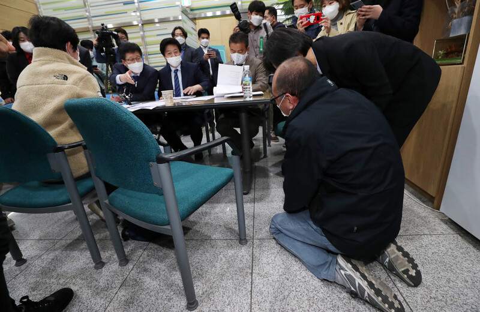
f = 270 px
The black jacket located at (344, 169) and the white paper document located at (146, 105): which one is nearer to the camera?
black jacket
Compute the depth of the black sneaker with white sole located at (401, 264) in camera coordinates. I need it in feet. Just the number.
3.5
Out of the clear plastic water bottle located at (246, 83) and the video camera located at (107, 42), which one is the farther away?
video camera
Tell me the distance between the white paper document located at (146, 105) and the black sneaker with white sole located at (401, 264). I need it in feet. Just the number.
5.2
What's the spatial distance between the black jacket located at (344, 169) and the spot at (68, 134)? I need it in feet. Just the number.
3.9
